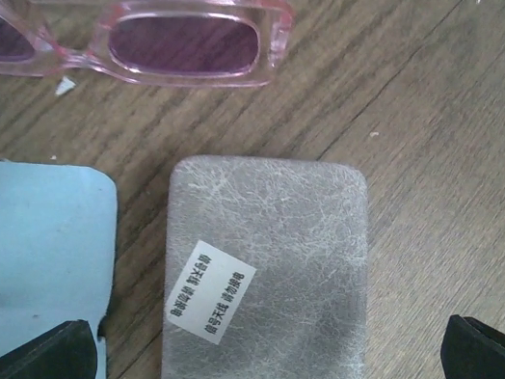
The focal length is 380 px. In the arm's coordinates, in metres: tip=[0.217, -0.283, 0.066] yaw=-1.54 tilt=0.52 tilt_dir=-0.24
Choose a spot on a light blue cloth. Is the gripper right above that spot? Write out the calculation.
Light blue cloth: at (35, 225)
Where the gripper would land: (258, 319)
Error right in the image ~ -0.080 m
Error up in the image ~ 0.031 m
Image right, in the arm's axes = (cos(yaw), sin(yaw)) = (cos(-1.54), sin(-1.54)) = (0.031, -1.000)
Image up, in the arm's axes = (-sin(yaw), cos(yaw)) = (1.000, 0.031)
Move = error right * image right + error up * image up = -0.080 * (0.031, -1.000) + 0.031 * (1.000, 0.031) = (0.029, 0.081) m
Goal = tip + move = (0.217, -0.283) + (0.029, 0.081) = (0.246, -0.202) m
Distance to move = sqrt(0.029**2 + 0.081**2) = 0.086 m
Lined up (within 0.02 m)? 0.086 >= 0.02, so no
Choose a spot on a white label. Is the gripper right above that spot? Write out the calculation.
White label: at (215, 280)
Where the gripper would land: (258, 319)
Error right in the image ~ -0.013 m
Error up in the image ~ 0.012 m
Image right, in the arm's axes = (cos(yaw), sin(yaw)) = (cos(-1.54), sin(-1.54)) = (0.031, -1.000)
Image up, in the arm's axes = (-sin(yaw), cos(yaw)) = (1.000, 0.031)
Move = error right * image right + error up * image up = -0.013 * (0.031, -1.000) + 0.012 * (1.000, 0.031) = (0.012, 0.013) m
Goal = tip + move = (0.217, -0.283) + (0.012, 0.013) = (0.229, -0.270) m
Distance to move = sqrt(0.012**2 + 0.013**2) = 0.018 m
Lined up (within 0.02 m)? 0.018 < 0.02, so yes
